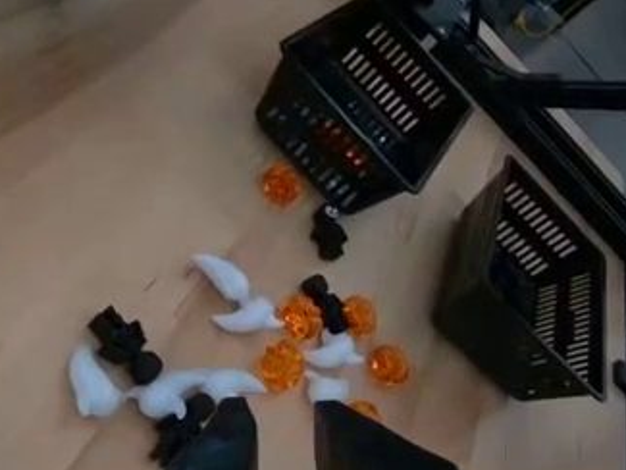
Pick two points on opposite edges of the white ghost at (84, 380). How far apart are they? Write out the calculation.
Actual size ≈ 2.6 cm
Endpoints: (70, 361), (109, 414)
Size in pixels = √((109 − 70)² + (414 − 361)²) = 66 px
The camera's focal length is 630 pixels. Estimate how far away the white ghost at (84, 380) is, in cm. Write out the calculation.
Depth = focal length × actual size / size in pixels = 630 × 2.6 / 66 = 24.8 cm
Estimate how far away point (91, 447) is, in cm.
23.8
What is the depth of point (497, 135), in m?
0.588
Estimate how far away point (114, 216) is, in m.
0.292
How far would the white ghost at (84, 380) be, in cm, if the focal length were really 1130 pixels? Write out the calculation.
Depth = focal length × actual size / size in pixels = 1130 × 2.6 / 66 = 44.5 cm
